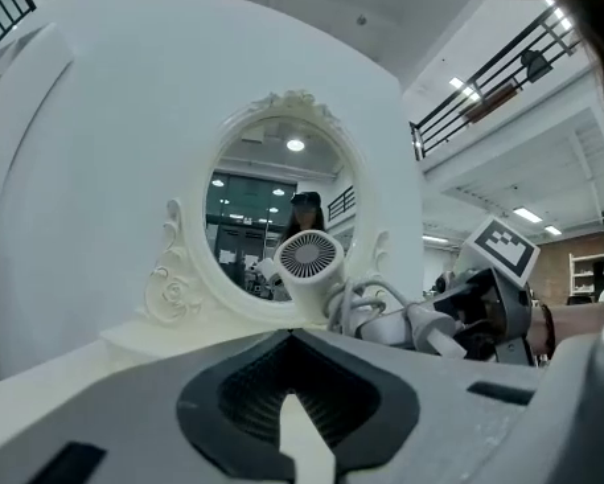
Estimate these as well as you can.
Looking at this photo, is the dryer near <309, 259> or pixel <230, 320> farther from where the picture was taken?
pixel <230, 320>
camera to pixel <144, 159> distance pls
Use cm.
44.1 cm
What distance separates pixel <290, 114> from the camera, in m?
0.583 m
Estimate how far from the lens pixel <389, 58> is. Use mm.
3212 mm
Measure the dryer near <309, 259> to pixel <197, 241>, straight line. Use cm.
37.0 cm
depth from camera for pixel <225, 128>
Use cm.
50.3 cm
